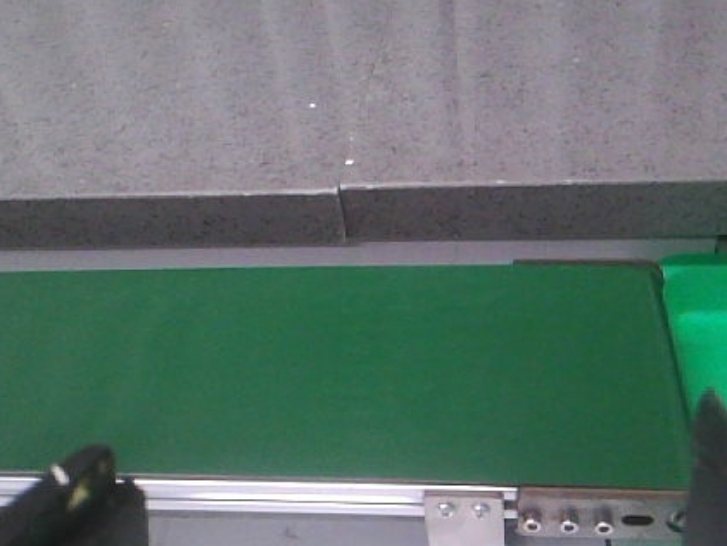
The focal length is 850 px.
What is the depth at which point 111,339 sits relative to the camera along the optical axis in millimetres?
459

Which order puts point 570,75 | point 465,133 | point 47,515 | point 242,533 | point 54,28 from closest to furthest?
1. point 47,515
2. point 242,533
3. point 465,133
4. point 570,75
5. point 54,28

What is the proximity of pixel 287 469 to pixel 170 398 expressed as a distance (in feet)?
0.259

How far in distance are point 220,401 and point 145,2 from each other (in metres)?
0.519

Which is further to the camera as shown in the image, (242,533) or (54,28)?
(54,28)

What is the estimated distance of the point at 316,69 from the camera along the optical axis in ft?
2.111

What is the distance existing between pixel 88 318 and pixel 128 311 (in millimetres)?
21

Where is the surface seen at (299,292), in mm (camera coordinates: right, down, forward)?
(-35, 11, 470)

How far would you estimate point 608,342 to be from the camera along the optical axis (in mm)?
414

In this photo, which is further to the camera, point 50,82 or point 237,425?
point 50,82

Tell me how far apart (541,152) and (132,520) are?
0.434m

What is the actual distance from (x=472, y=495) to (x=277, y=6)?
1.756ft

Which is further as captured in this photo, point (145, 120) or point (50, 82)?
point (50, 82)

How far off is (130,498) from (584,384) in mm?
311

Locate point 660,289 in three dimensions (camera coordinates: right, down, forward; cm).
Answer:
(15.6, 0.9, 44.2)

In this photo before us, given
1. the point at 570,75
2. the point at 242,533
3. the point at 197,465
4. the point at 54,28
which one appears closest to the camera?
the point at 197,465

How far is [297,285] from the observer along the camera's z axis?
47.5 centimetres

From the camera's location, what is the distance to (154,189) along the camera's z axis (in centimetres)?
52.9

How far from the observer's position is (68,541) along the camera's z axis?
0.096 metres

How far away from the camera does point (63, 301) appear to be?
1.603 feet

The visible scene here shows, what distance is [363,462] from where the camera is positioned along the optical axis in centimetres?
37.5

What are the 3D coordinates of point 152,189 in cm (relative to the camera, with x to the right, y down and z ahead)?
(-13.0, -5.2, 52.9)

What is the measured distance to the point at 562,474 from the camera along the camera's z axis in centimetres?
35.7
